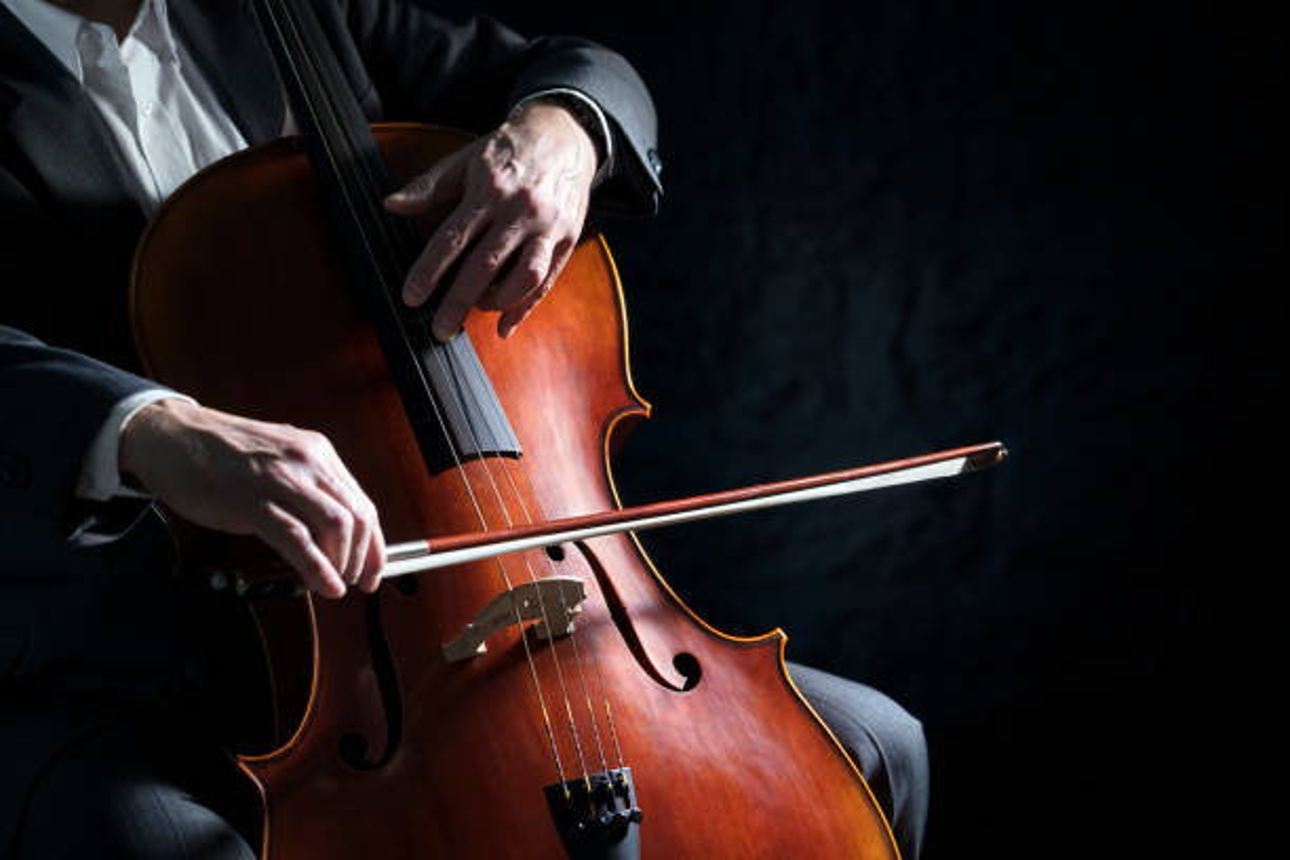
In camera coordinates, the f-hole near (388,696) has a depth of 92 cm.
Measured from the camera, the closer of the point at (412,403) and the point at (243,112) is the point at (412,403).
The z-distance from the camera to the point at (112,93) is 114 cm.
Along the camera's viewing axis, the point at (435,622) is 95 cm out.
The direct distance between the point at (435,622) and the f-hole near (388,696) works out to 6 cm.
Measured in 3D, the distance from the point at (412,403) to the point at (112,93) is 37 cm.
